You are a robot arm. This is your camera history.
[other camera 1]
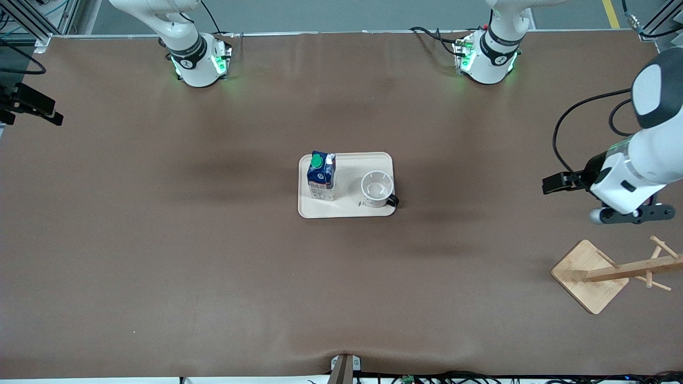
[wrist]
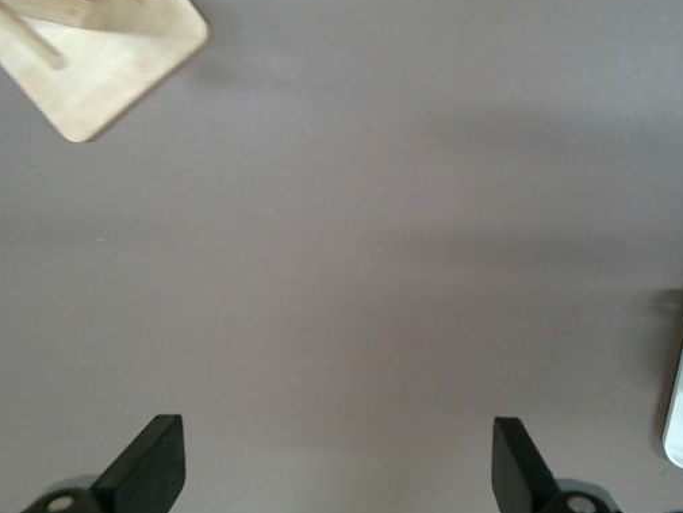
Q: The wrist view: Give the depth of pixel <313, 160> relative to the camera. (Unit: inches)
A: About 18.3 inches.
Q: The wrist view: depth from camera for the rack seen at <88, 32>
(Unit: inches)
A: About 17.2 inches.
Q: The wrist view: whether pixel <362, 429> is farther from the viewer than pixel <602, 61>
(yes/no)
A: Yes.
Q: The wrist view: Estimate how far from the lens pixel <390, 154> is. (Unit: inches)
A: About 18.1 inches.
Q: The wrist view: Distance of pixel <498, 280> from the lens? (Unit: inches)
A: About 19.2 inches.
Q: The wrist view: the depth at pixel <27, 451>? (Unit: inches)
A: About 22.6 inches.
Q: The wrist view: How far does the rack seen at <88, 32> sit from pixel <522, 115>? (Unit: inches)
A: About 14.6 inches.
